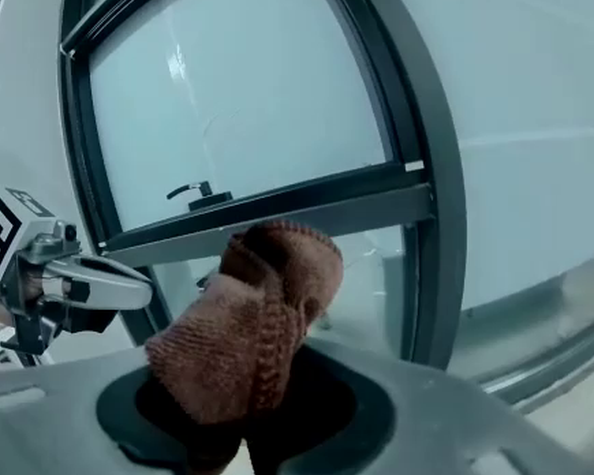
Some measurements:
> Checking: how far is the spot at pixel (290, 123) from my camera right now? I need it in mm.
426 millimeters or so.
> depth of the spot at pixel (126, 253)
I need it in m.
Roughly 0.481 meters.
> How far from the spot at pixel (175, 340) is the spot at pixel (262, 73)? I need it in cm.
Close to 53.6 centimeters.
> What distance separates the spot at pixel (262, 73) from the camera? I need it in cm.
39.5 centimeters.
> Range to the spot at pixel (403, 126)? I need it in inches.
13.8 inches.
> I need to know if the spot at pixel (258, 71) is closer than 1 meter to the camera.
yes
